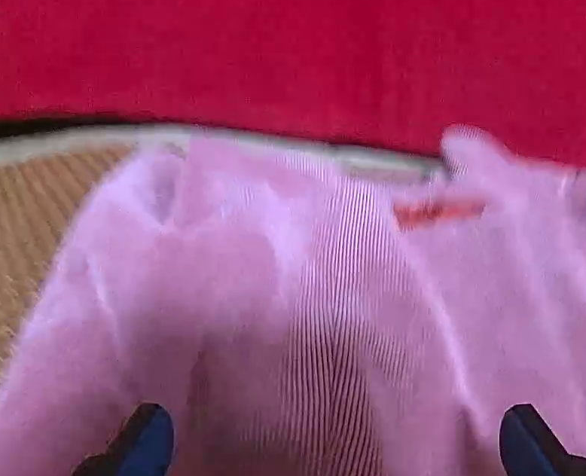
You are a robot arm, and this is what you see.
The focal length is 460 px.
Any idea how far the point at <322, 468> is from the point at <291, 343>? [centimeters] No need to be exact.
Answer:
5 cm
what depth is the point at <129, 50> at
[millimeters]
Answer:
374 mm
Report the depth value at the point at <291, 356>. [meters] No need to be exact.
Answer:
0.15 m
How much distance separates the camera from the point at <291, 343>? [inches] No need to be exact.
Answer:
6 in
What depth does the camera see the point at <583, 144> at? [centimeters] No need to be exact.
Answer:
34 cm
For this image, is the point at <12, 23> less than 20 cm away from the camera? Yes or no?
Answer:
No
